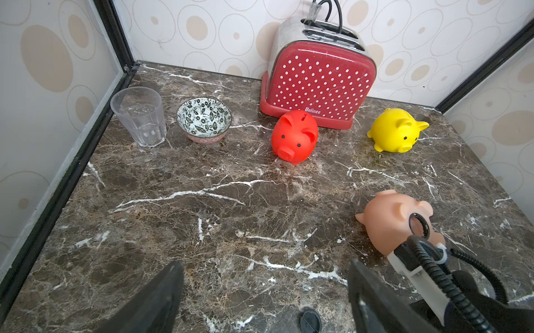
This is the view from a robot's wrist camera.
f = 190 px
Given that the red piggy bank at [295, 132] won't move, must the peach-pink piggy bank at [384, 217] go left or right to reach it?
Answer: left
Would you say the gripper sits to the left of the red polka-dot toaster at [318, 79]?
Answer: Yes.
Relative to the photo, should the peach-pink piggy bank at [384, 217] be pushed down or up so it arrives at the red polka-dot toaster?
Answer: up
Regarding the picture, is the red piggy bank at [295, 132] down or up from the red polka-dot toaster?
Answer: down
